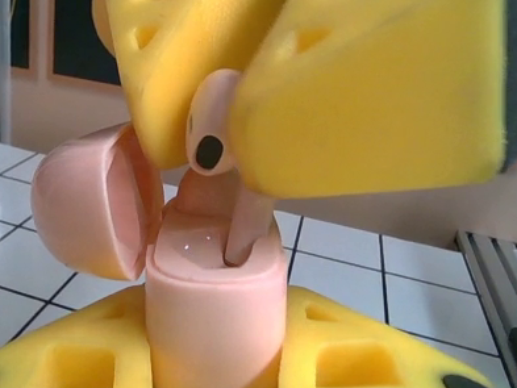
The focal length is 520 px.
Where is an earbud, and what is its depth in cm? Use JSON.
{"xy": [207, 140], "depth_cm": 7.4}
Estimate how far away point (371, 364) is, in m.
0.069
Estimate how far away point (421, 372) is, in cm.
6.2
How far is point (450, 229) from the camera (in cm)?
70.7
